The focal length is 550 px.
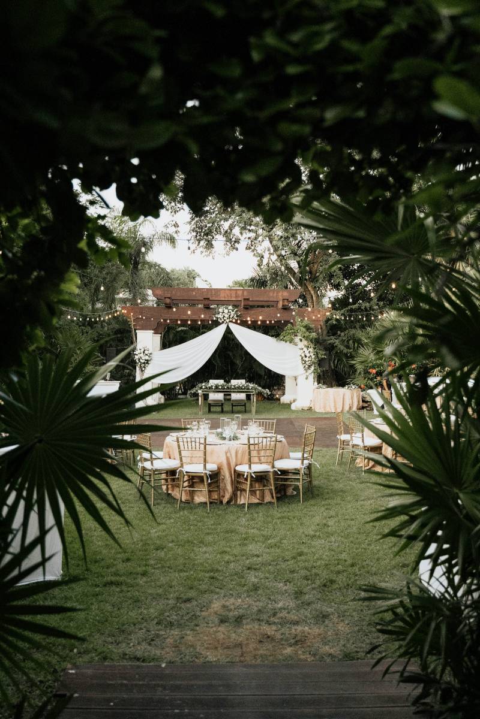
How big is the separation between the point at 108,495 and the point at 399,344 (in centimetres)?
588

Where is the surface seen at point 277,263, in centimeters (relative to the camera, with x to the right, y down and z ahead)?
(117, -299, 1706)

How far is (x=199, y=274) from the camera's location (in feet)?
84.7

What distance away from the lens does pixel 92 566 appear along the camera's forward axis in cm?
457

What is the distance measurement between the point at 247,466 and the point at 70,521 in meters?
1.99

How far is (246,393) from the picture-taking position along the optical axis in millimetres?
15828

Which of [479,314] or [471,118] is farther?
[479,314]

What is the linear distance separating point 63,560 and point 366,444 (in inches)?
175

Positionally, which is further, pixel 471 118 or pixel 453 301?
pixel 453 301

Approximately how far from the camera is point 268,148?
0.78 metres

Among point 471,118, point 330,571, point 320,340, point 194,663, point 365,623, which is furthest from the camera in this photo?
point 320,340

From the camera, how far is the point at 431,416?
79.4 inches

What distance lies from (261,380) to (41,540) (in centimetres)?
1747

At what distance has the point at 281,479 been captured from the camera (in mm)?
6762

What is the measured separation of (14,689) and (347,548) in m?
3.00

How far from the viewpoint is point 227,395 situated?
17.1m

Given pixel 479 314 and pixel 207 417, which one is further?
pixel 207 417

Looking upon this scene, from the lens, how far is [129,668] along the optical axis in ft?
9.11

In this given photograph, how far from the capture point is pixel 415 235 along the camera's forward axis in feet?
6.91

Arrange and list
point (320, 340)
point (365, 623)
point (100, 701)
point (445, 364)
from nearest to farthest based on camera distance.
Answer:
point (445, 364) → point (100, 701) → point (365, 623) → point (320, 340)

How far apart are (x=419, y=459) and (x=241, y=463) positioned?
4.60 metres

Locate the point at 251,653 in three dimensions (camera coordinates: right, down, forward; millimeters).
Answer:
(68, 1722, 3184)

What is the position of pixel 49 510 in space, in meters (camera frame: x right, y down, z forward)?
(-1.37, 1.09, 3.92)
